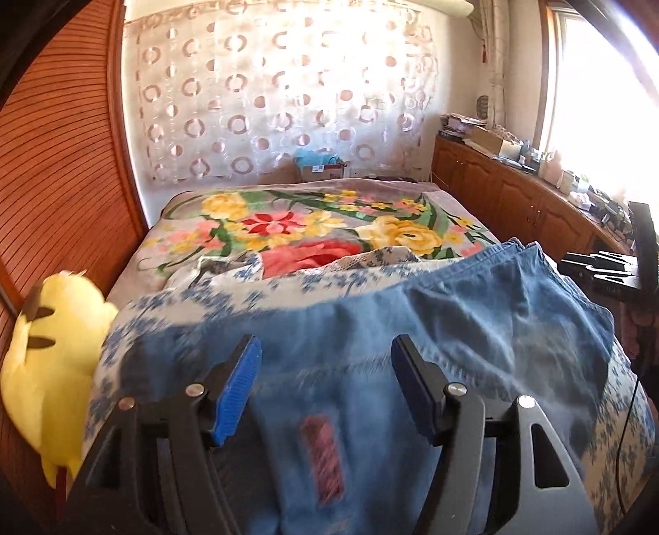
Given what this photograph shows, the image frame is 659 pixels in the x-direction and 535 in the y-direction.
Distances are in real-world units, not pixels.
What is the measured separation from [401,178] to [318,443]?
2.09 m

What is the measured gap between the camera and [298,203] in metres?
1.03

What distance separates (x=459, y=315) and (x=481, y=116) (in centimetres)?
229.5

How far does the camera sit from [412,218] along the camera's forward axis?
3.258 ft

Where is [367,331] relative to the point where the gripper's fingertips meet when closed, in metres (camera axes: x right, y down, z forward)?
(0.027, 0.005, 0.036)

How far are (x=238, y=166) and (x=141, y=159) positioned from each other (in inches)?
32.14

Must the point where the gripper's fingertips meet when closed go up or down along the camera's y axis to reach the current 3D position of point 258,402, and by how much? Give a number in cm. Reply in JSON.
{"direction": "down", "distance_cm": 3.1}

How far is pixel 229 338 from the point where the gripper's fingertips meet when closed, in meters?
0.06

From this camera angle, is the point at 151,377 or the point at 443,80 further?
the point at 443,80

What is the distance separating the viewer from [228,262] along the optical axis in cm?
60.9

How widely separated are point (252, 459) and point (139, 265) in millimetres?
747

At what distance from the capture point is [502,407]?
6.2cm

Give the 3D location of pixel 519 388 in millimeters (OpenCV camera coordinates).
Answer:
(156, 94, 145)

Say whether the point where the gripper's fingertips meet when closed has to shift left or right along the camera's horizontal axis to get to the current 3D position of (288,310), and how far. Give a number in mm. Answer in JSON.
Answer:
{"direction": "left", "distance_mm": 26}

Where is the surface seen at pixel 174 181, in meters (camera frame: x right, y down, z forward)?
(-1.167, -0.704, 1.583)

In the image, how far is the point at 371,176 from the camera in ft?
6.20

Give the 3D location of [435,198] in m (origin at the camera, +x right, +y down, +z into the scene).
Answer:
(0.554, -0.383, 1.179)

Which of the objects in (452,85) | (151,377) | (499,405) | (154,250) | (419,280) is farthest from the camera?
(452,85)

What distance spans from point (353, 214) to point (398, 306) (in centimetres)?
84.1

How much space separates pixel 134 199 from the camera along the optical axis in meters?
0.80

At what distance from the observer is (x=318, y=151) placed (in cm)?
172.8

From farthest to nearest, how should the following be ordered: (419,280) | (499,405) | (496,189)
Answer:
(496,189), (419,280), (499,405)

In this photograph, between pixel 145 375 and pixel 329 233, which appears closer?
pixel 145 375

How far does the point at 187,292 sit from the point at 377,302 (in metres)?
0.20

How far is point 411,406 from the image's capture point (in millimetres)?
80

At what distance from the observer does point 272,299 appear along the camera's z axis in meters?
0.24

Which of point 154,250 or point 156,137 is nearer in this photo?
point 154,250
